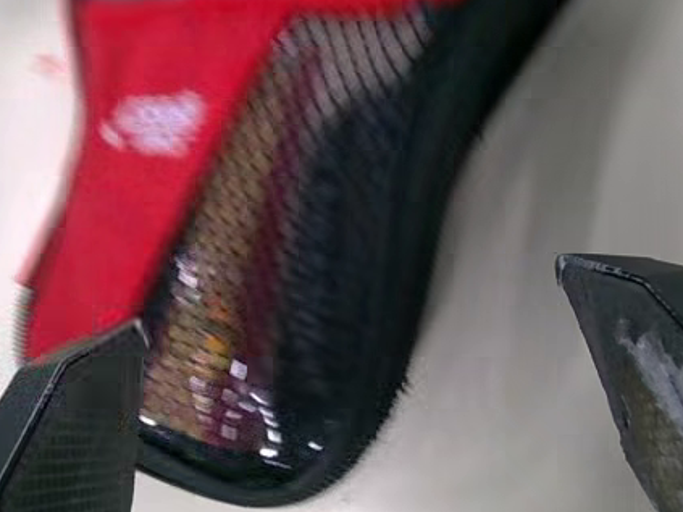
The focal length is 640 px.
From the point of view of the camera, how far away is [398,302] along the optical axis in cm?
13.6

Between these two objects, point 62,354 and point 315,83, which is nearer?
point 62,354

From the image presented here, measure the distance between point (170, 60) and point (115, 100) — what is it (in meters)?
0.021

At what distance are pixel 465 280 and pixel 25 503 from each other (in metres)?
0.101

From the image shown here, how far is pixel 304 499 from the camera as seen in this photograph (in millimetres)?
134

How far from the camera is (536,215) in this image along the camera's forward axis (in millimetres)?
139

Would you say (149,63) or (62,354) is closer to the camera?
(62,354)

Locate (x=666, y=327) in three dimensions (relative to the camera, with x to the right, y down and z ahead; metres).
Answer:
(0.037, 0.008, 0.075)

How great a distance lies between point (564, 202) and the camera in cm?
13.8

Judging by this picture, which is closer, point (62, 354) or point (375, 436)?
point (62, 354)

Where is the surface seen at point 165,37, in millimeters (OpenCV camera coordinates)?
(-46, -57, 164)

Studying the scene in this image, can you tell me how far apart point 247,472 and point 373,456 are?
1.07 inches

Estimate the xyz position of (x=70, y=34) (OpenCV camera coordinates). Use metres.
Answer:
(-0.084, -0.069, 0.193)

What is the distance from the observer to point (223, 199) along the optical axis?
0.476ft

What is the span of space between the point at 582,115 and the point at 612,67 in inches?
0.48

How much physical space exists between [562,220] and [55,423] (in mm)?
107

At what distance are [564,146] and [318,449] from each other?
83 mm

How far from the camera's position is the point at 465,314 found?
13.8 cm

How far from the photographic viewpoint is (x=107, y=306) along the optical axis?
14.7 centimetres

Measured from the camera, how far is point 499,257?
139 millimetres

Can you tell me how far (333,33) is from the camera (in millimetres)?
140
